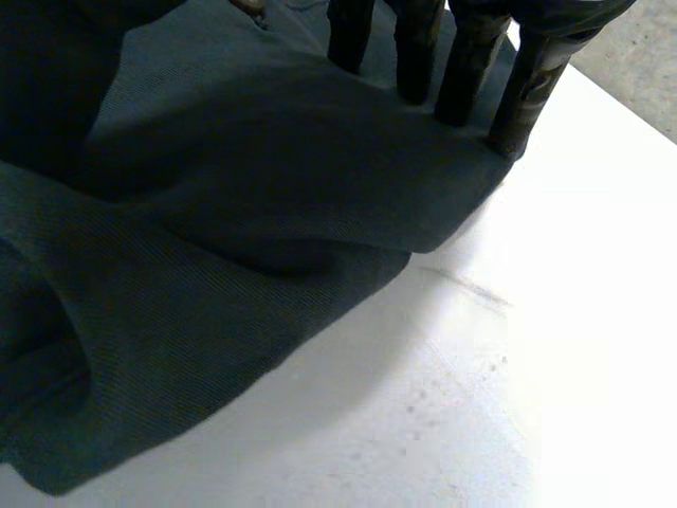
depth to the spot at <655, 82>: 49 centimetres
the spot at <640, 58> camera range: 50 centimetres
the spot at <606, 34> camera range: 52 centimetres
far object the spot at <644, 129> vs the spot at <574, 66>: the spot at <574, 66>
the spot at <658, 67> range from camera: 49 centimetres
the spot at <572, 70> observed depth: 52 centimetres
